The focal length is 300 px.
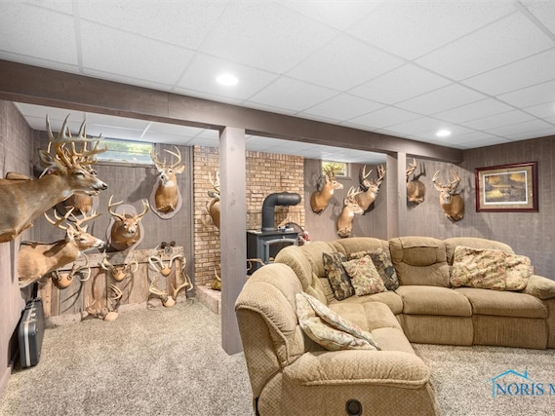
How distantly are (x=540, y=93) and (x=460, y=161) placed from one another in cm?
294

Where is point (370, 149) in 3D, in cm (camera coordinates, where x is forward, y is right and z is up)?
(437, 135, 86)

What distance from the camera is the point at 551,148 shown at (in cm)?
450

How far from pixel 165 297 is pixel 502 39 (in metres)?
4.84

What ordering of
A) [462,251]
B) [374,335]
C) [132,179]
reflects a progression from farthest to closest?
[132,179]
[462,251]
[374,335]

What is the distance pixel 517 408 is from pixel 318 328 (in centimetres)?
170

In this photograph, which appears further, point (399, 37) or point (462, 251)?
point (462, 251)

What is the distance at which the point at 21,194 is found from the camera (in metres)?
2.38

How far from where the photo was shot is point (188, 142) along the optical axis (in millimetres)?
4736

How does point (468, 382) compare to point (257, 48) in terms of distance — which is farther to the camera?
point (468, 382)

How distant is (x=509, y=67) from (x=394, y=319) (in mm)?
2236

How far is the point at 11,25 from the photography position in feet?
5.80

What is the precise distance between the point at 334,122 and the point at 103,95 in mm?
2532

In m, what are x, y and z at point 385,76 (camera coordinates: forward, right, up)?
(2.48, 0.90, 1.09)

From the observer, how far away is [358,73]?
2412mm

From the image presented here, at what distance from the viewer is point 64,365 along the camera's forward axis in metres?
2.89

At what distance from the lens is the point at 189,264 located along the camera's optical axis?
4.96 meters

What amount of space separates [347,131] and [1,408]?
4315 millimetres

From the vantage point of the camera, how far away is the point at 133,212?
180 inches

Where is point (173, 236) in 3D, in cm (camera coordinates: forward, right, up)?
(486, -167, -45)

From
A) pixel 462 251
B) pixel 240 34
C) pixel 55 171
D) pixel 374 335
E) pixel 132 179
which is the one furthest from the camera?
pixel 132 179

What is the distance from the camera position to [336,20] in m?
1.72

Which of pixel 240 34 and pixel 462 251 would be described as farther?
pixel 462 251
